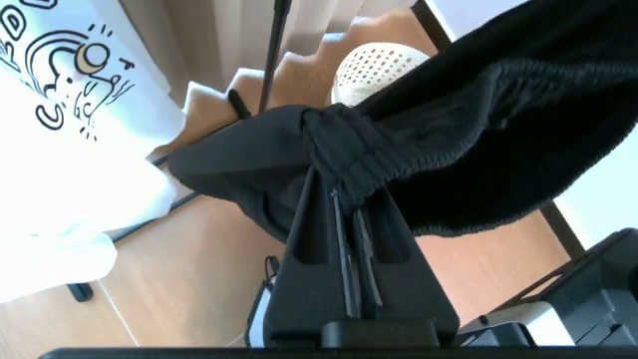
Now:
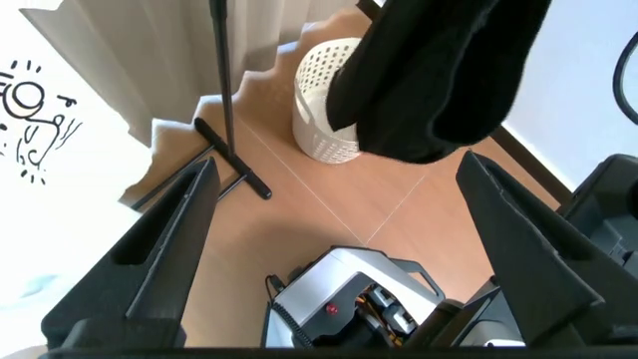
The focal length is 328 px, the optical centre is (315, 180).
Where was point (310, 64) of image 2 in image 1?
[353, 61]
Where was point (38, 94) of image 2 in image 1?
[104, 55]
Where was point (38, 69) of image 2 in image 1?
[109, 33]
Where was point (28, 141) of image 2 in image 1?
[86, 94]
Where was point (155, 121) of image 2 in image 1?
[191, 84]
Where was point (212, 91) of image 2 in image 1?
[252, 65]
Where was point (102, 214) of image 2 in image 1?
[134, 172]
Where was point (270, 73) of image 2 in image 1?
[311, 58]
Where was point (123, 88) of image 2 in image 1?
[170, 49]
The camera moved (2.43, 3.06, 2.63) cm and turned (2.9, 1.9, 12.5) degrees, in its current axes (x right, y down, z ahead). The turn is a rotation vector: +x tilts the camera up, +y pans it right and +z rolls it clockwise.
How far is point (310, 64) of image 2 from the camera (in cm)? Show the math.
In image 1: (353, 61)
Lens distortion: small
Corrected for the turn = (353, 61) rotated by (-2.9, -1.9, -12.5) degrees = (317, 75)
Parallax in y = 75 - 64 = 11 px
Pixels from centre = 75 - 180 = -105 px
Depth = (focal length * move down - pixels from centre * move ahead) / parallax = (328 * 3.06 - (-105) * 2.63) / 11 = (1003.68 - (-276.15)) / 11 = 1279.83 / 11 = 116.3 cm
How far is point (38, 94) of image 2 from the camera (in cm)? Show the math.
In image 1: (104, 55)
Lens distortion: small
Corrected for the turn = (104, 55) rotated by (-2.9, -1.9, -12.5) degrees = (71, 121)
Parallax in x = 71 - 38 = 33 px
Pixels from centre = 71 - 315 = -244 px
Depth = (focal length * move right - pixels from centre * move ahead) / parallax = (328 * 2.43 - (-244) * 2.63) / 33 = (797.04 - (-641.72)) / 33 = 1438.76 / 33 = 43.6 cm
